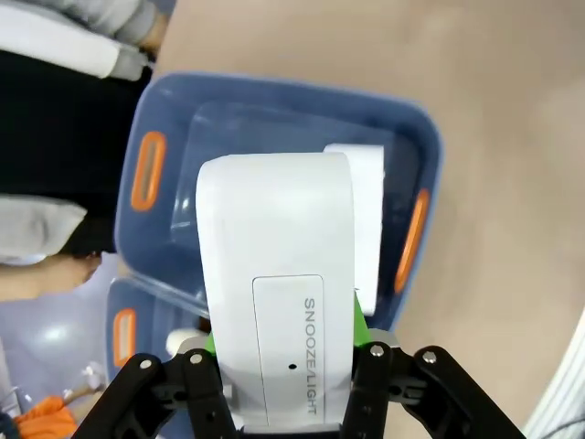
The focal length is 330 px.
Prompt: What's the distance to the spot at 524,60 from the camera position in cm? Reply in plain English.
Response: Along the camera's viewing axis, the spot at 524,60 is 26.5 centimeters out.

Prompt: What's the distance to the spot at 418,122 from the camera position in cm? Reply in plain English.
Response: Along the camera's viewing axis, the spot at 418,122 is 24.0 centimeters out.

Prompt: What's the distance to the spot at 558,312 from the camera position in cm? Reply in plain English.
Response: Along the camera's viewing axis, the spot at 558,312 is 27.3 centimeters out.

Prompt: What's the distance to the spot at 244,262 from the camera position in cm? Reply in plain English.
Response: Along the camera's viewing axis, the spot at 244,262 is 9.5 centimeters out.

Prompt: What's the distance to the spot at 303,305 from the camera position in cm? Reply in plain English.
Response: Along the camera's viewing axis, the spot at 303,305 is 9.7 centimeters out.

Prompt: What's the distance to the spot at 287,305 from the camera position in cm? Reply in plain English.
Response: Along the camera's viewing axis, the spot at 287,305 is 9.6 centimeters out.

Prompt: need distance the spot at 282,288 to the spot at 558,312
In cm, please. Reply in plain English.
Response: The distance from the spot at 282,288 to the spot at 558,312 is 35.7 centimeters.

